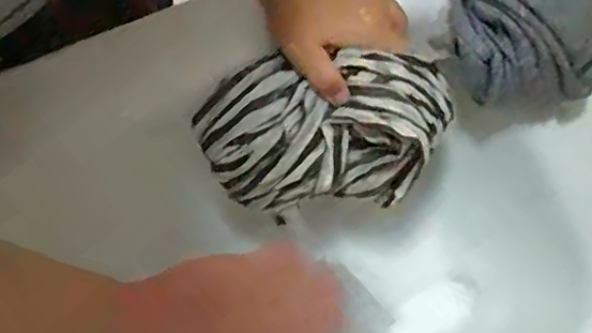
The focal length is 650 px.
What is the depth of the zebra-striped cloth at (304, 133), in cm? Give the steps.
Edges: (191, 128), (454, 116)
Physical size ~ 19.2 cm
Size in the image = sqrt((454 - 191)**2 + (128 - 116)**2) = 263 px
Depth = focal length * physical size / size in the image = 650 * 19.2 / 263 = 47.5 cm
